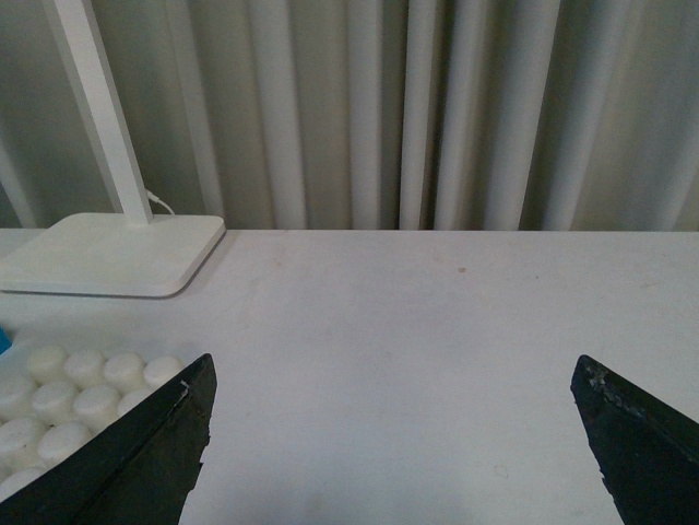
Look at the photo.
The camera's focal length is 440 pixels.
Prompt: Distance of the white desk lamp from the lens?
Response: 475 mm

